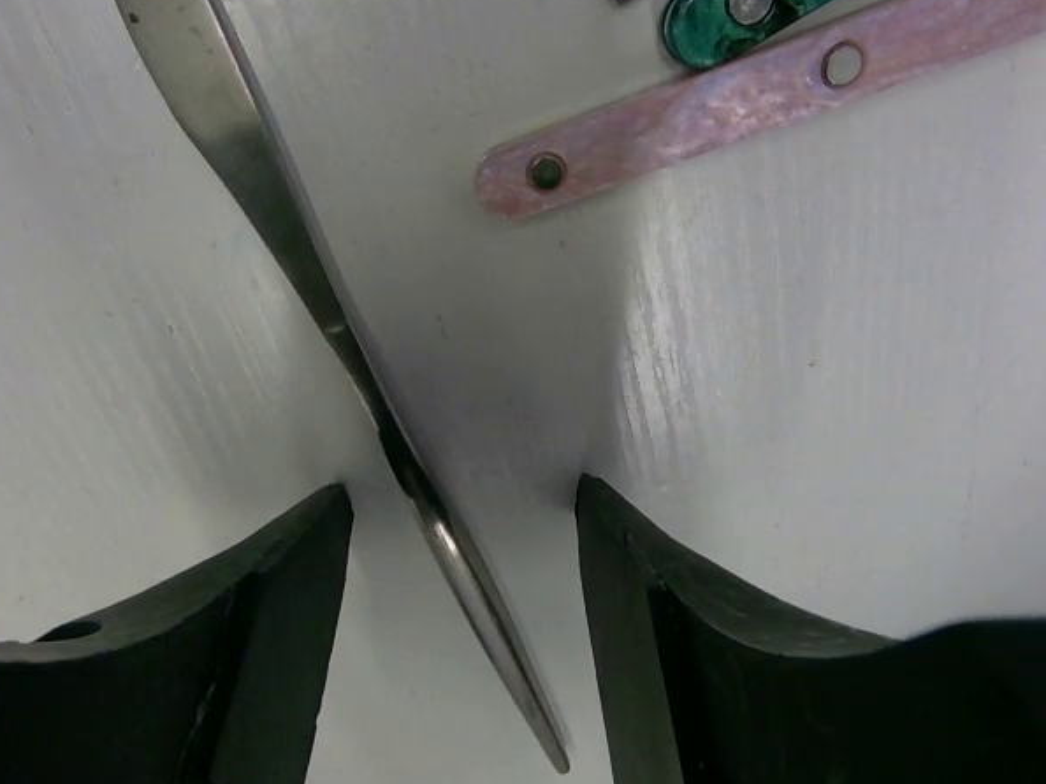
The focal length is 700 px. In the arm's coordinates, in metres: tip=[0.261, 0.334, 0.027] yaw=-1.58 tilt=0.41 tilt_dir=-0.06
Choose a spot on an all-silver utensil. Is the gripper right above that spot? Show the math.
All-silver utensil: at (173, 13)
Where the gripper would land: (462, 487)
Gap right in the image ≈ -0.042 m
Gap up in the image ≈ 0.091 m
Image right, in the arm's axes = (cos(yaw), sin(yaw)) = (cos(-1.58), sin(-1.58)) = (-0.009, -1.000)
Image up, in the arm's axes = (-sin(yaw), cos(yaw)) = (1.000, -0.009)
Move = gap right × image right + gap up × image up = -0.042 × (-0.009, -1.000) + 0.091 × (1.000, -0.009) = (0.091, 0.041) m
New position = tip + move = (0.261, 0.334) + (0.091, 0.041) = (0.352, 0.375) m
Length of the move = √(0.091² + 0.041²) = 0.100 m
Lined up (within 0.02 m)? 0.100 ≥ 0.02, so no
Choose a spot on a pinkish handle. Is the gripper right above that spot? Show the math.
Pinkish handle: at (958, 18)
Where the gripper would land: (462, 487)
Gap right in the image ≈ 0.075 m
Gap up in the image ≈ 0.088 m
Image right, in the arm's axes = (cos(yaw), sin(yaw)) = (cos(-1.58), sin(-1.58)) = (-0.009, -1.000)
Image up, in the arm's axes = (-sin(yaw), cos(yaw)) = (1.000, -0.009)
Move = gap right × image right + gap up × image up = 0.075 × (-0.009, -1.000) + 0.088 × (1.000, -0.009) = (0.087, -0.076) m
New position = tip + move = (0.261, 0.334) + (0.087, -0.076) = (0.348, 0.258) m
Length of the move = √(0.087² + (-0.076)²) = 0.116 m
Lined up (within 0.02 m)? 0.116 ≥ 0.02, so no
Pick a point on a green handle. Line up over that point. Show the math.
Green handle: at (704, 36)
Where the gripper would land: (462, 487)
Gap right in the image ≈ 0.039 m
Gap up in the image ≈ 0.086 m
Image right, in the arm's axes = (cos(yaw), sin(yaw)) = (cos(-1.58), sin(-1.58)) = (-0.009, -1.000)
Image up, in the arm's axes = (-sin(yaw), cos(yaw)) = (1.000, -0.009)
Move = gap right × image right + gap up × image up = 0.039 × (-0.009, -1.000) + 0.086 × (1.000, -0.009) = (0.086, -0.040) m
New position = tip + move = (0.261, 0.334) + (0.086, -0.040) = (0.347, 0.294) m
Length of the move = √(0.086² + (-0.040)²) = 0.095 m
Lined up already (within 0.02 m)? 0.095 ≥ 0.02, so no
